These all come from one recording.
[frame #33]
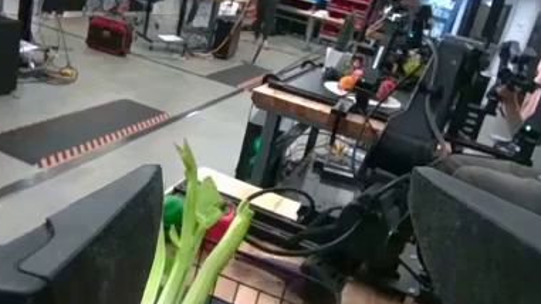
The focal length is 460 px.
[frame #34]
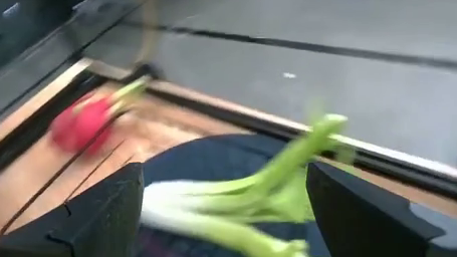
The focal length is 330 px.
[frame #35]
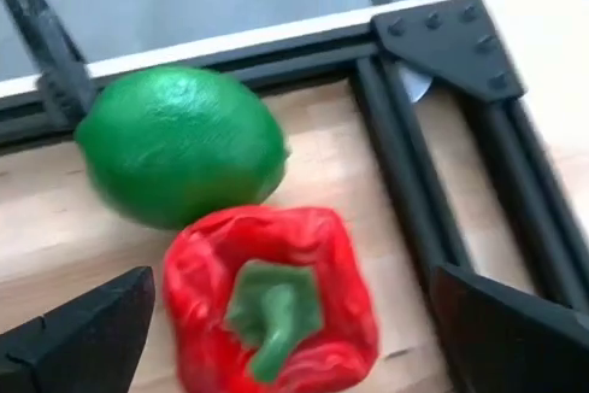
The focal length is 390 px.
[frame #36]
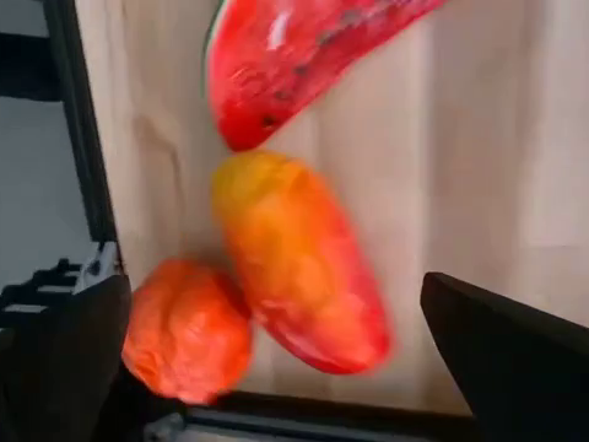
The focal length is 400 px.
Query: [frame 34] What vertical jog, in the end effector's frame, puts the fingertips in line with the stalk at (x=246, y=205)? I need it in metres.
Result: Down: 0.185 m.
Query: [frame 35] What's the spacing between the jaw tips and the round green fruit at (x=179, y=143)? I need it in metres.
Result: 0.070 m.
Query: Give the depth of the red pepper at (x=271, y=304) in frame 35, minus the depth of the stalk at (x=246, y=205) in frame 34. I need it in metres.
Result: -0.279 m.
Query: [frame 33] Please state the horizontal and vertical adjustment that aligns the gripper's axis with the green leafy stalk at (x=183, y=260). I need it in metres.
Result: Left: 0.087 m; down: 0.265 m.
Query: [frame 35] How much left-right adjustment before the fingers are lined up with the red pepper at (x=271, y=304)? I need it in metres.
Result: Left: 0.008 m.
